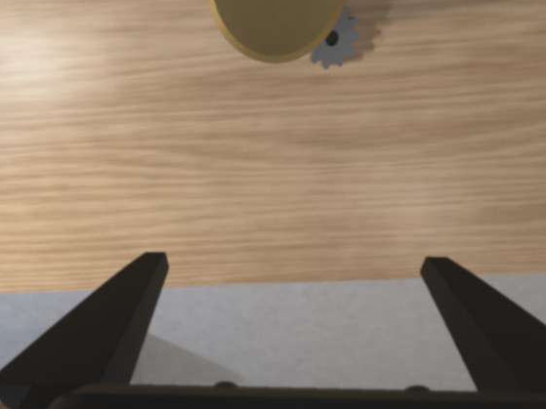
the can ahead of fingertips along the tool axis:
0.088 m
the gear horizontal side vs hand:
Right
fingertip-to-can lateral offset:
0.007 m to the left
side offset from the jaws to point (49, 55):
0.200 m to the left
point (300, 114) lateral offset from jaws:
0.020 m to the right
the gear depth value:
0.238 m
